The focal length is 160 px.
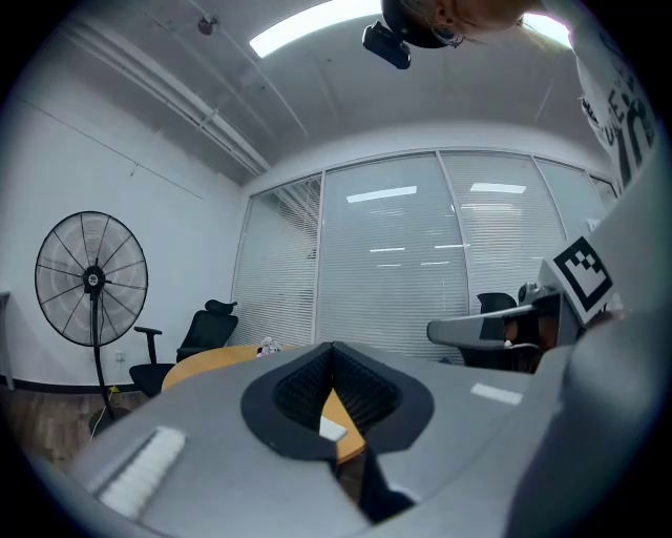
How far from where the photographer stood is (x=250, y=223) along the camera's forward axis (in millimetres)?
1848

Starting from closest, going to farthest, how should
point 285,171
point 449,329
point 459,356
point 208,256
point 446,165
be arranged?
1. point 449,329
2. point 459,356
3. point 446,165
4. point 208,256
5. point 285,171

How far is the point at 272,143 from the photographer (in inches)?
83.39

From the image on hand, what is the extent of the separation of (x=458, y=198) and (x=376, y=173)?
29.31 inches

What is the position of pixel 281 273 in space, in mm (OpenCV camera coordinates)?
(-470, 86, 1462)

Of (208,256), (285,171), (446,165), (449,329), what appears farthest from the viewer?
(285,171)

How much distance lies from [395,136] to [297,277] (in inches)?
70.36

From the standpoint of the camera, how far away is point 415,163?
120.5 cm

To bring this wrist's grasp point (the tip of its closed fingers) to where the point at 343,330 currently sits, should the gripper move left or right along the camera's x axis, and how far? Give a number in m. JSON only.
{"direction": "right", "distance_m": 0.085}

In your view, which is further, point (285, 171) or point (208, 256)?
point (285, 171)

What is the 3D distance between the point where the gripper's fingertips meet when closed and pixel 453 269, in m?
1.17

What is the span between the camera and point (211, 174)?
1596 mm

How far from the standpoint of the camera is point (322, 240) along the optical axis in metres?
1.37

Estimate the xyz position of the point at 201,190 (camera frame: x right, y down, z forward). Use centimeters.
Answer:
(-157.0, -89.4, 148.0)

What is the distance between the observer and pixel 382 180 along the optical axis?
128.9cm

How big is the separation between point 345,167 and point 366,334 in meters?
1.55

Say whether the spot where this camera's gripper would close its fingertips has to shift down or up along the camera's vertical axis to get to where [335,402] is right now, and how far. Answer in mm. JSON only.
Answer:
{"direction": "down", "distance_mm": 432}

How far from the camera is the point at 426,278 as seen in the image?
0.99m

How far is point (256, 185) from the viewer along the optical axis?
1.95 m

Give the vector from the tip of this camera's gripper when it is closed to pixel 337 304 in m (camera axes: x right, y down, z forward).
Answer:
(0.040, 0.250, 1.077)

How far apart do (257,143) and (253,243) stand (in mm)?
1732

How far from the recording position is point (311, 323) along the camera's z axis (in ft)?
4.02

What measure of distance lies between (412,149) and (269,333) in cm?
221.3

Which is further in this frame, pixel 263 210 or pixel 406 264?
pixel 263 210

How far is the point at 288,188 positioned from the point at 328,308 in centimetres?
143.5

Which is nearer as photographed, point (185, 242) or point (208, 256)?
point (185, 242)

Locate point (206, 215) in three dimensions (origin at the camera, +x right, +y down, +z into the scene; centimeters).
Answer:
(-149.6, -58.5, 155.8)
